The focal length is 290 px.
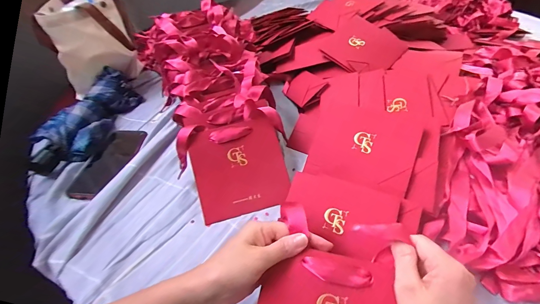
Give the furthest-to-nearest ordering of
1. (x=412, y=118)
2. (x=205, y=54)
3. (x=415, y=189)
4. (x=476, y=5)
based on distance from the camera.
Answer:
1. (x=476, y=5)
2. (x=205, y=54)
3. (x=412, y=118)
4. (x=415, y=189)

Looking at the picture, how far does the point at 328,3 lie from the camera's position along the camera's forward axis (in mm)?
738

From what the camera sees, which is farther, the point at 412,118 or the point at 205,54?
the point at 205,54

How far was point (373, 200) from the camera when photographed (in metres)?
0.373

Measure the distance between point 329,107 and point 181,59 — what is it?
27.6cm

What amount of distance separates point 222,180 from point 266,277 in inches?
7.26

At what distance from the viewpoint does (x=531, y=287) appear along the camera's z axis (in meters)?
0.307

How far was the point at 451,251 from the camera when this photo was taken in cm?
34.0

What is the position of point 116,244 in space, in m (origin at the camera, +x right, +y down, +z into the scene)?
(-0.215, 0.129, 0.401)

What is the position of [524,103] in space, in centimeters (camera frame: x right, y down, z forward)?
(37.4, -7.2, 42.0)

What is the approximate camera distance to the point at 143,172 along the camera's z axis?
0.498 metres

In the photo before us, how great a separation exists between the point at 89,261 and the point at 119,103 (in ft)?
1.169

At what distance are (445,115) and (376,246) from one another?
292 mm

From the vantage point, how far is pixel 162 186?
1.567 feet

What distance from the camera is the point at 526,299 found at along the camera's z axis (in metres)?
0.309

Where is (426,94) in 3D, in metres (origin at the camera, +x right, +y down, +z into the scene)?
(0.264, -0.097, 0.483)

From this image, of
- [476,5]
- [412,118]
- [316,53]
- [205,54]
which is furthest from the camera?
[476,5]

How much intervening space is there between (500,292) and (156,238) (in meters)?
0.434

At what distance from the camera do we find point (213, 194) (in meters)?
0.432

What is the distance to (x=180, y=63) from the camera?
0.499 m

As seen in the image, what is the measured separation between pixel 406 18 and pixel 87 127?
0.726m

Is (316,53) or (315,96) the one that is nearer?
(315,96)

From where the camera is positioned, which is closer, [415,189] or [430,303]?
[430,303]
